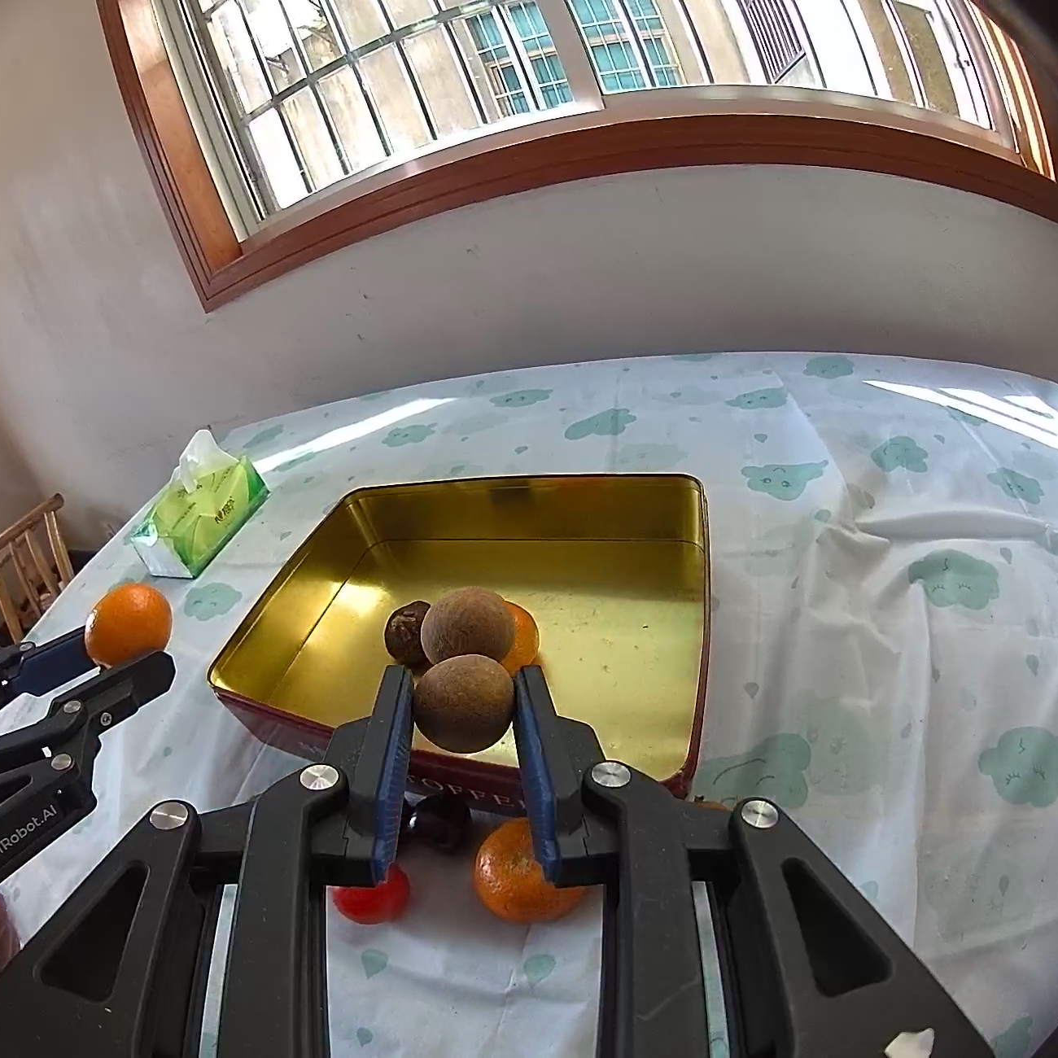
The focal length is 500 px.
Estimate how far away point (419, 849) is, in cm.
18.6
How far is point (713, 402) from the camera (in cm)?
40.0
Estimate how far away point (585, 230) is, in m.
0.525
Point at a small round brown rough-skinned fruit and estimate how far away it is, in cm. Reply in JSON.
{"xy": [461, 696], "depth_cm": 10.8}
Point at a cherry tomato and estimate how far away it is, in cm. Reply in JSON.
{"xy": [374, 905], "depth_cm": 15.3}
